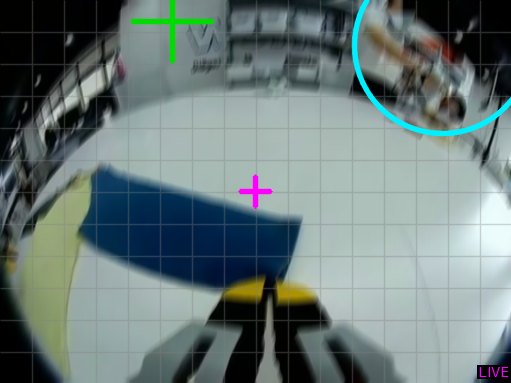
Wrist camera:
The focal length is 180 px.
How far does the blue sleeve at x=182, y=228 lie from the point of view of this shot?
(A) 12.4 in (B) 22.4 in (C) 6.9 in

C

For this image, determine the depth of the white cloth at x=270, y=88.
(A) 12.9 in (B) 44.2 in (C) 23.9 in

C

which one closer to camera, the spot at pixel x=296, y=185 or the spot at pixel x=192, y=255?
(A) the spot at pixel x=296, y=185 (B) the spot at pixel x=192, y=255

B

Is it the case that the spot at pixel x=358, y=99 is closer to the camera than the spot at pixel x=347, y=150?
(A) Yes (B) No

B

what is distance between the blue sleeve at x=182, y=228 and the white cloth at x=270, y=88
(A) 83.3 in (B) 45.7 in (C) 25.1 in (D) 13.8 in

C

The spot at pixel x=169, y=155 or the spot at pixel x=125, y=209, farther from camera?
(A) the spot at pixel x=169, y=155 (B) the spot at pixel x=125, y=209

A

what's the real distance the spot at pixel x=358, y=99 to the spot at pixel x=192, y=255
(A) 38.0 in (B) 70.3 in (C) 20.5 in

A

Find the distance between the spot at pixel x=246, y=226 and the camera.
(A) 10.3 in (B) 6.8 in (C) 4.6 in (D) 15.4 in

B

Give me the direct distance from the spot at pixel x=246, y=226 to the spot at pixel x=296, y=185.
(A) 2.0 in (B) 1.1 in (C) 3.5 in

C

